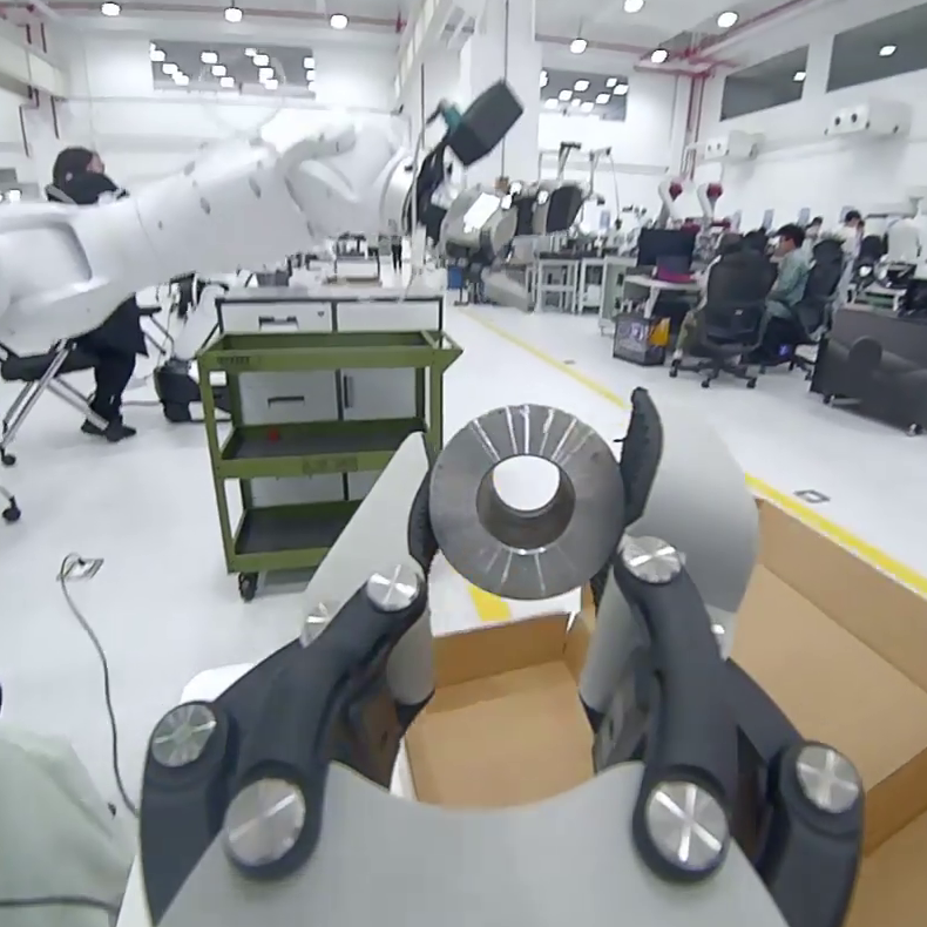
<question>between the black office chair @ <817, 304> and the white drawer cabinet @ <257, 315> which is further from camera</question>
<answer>the black office chair</answer>
